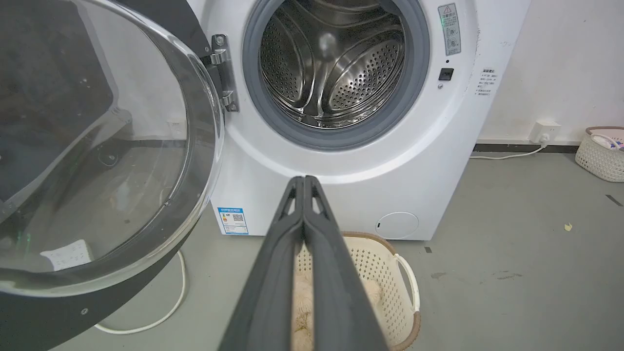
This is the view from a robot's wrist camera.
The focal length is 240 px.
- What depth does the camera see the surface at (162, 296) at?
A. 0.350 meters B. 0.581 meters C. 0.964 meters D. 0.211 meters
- B. 0.581 meters
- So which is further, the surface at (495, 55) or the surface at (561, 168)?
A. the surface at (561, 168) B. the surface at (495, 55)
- A. the surface at (561, 168)
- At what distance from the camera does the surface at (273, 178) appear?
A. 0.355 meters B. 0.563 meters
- B. 0.563 meters
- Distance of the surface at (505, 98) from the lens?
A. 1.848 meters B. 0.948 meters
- B. 0.948 meters
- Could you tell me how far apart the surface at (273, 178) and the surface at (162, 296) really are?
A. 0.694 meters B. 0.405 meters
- B. 0.405 meters
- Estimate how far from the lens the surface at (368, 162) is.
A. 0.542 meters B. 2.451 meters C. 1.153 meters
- A. 0.542 meters
